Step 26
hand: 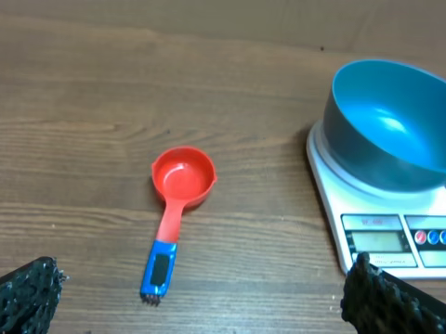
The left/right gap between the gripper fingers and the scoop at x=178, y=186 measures 3.0 cm to the left.
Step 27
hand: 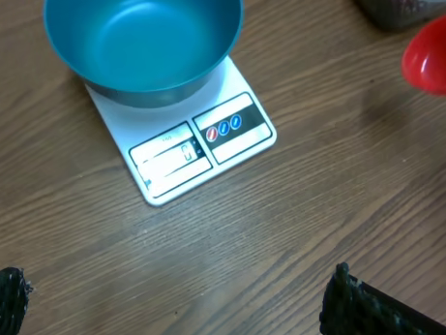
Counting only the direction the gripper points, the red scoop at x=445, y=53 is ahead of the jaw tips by 21.6 cm.
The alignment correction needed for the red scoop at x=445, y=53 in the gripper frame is 22.8 cm to the right and 4.8 cm up.
